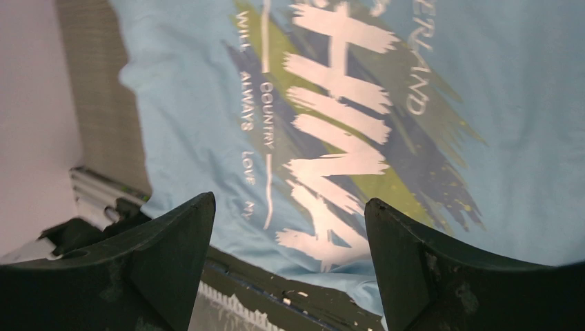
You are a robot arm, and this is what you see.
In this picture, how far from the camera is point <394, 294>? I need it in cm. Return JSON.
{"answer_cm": 10.4}
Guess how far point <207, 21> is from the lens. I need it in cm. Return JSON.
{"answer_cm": 34.9}
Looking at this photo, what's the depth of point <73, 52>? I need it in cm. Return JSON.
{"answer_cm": 54.7}
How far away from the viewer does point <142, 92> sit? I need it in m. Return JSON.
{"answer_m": 0.455}
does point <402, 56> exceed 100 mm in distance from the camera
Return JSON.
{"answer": true}
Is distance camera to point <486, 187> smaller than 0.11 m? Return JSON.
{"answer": false}
